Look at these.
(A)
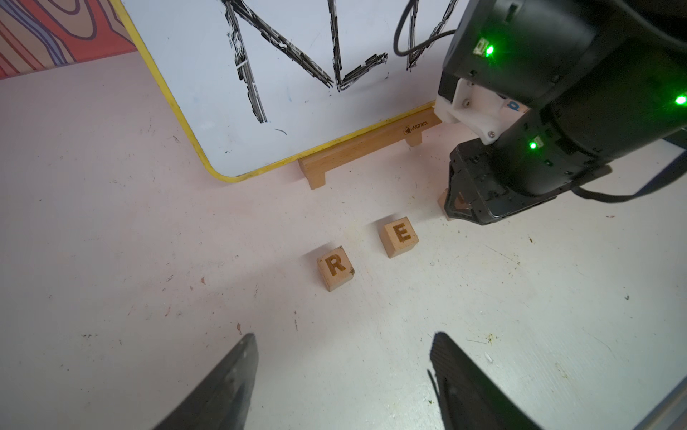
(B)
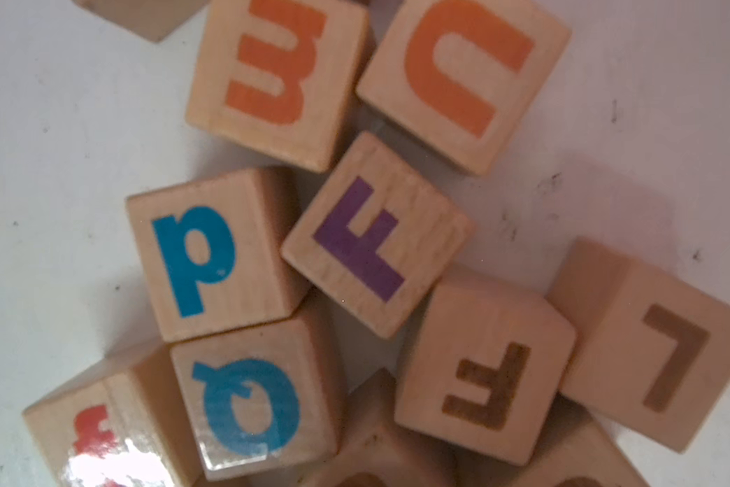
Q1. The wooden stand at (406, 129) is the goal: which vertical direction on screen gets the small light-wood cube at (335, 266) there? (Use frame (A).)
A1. up

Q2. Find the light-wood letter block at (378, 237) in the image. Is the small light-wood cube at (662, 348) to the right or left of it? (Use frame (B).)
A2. right

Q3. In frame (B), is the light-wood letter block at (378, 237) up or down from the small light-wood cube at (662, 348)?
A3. up

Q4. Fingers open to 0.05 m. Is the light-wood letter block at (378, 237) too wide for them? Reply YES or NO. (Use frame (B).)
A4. NO

